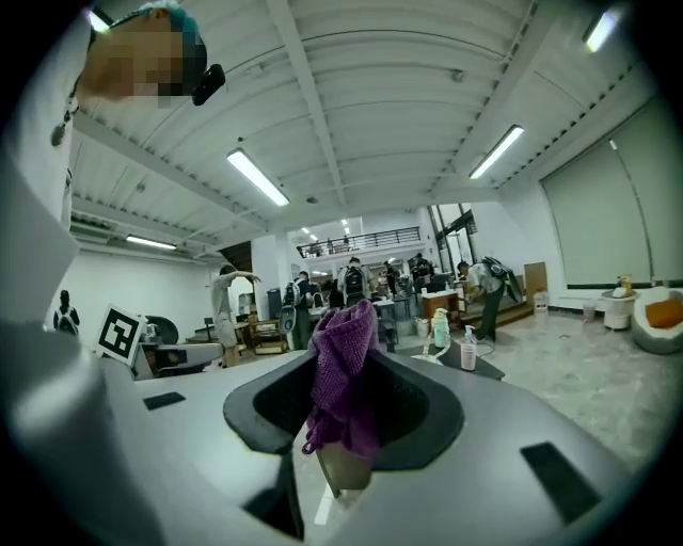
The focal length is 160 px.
What is the Euclidean distance between pixel (245, 181) and pixel (448, 151) in m?
3.05 metres

How far is pixel (295, 325) to pixel (475, 366) in m?
2.50 metres

How far is pixel (448, 151) from where the picture was taken in m?
1.83 metres

Camera-to-pixel (475, 366) range in m?
0.52 metres

Of the two, pixel (245, 181) and pixel (295, 325), which one is farther back?
pixel (295, 325)

Which is the more distant of pixel (274, 308) and pixel (213, 213)?
pixel (274, 308)

What's the range from the camera to pixel (461, 368) in m?
0.55 metres

I need the actual distance from pixel (213, 213) to pixel (274, 308), not the on-screen one. Use m.
2.43 metres

